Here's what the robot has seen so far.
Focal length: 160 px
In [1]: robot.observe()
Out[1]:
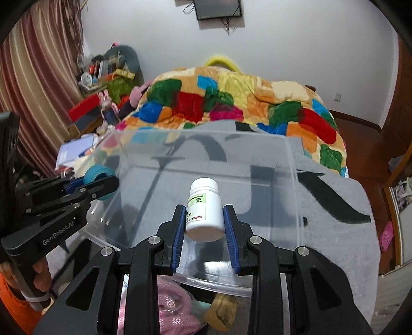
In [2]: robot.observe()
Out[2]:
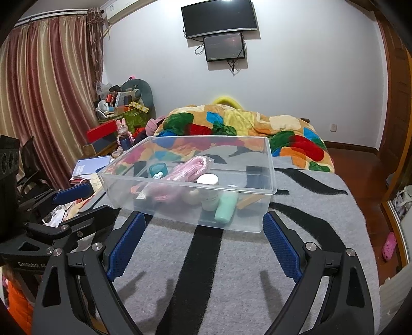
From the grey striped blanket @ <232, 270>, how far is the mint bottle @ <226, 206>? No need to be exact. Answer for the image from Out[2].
Around 7 centimetres, point to point.

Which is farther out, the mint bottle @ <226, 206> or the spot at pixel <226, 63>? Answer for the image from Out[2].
Farther: the spot at pixel <226, 63>

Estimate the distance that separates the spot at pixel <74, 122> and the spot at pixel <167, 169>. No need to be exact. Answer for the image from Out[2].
Roughly 176 centimetres in a straight line.

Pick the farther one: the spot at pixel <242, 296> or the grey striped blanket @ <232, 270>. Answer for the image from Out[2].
The grey striped blanket @ <232, 270> is the more distant one.

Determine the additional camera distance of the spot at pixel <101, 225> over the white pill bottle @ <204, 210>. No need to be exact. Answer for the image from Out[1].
8 centimetres, approximately.

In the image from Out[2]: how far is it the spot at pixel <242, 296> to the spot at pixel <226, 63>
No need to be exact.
~177 centimetres

